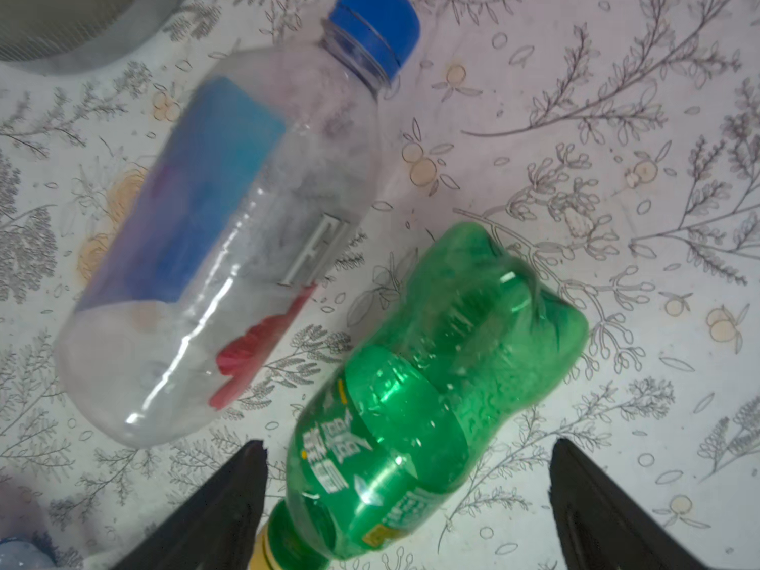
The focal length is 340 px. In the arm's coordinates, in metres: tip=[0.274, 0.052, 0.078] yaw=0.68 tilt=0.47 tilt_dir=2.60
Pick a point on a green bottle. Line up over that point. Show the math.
Green bottle: at (429, 392)
Going straight down, the gripper lands at: (414, 453)
Offset right in the image ~ 0.004 m
Offset up in the image ~ 0.016 m
Image right, in the arm's axes = (cos(yaw), sin(yaw)) = (cos(0.68), sin(0.68)) = (0.778, 0.629)
Image up, in the arm's axes = (-sin(yaw), cos(yaw)) = (-0.629, 0.778)
Move = offset right * image right + offset up * image up = 0.004 * (0.778, 0.629) + 0.016 * (-0.629, 0.778) = (-0.007, 0.015) m
New position = tip + move = (0.274, 0.052) + (-0.007, 0.015) = (0.267, 0.067) m
Length of the move = sqrt((-0.007)**2 + 0.015**2) = 0.017 m
Lined up before the move (within 0.02 m)? 0.017 < 0.02, so yes
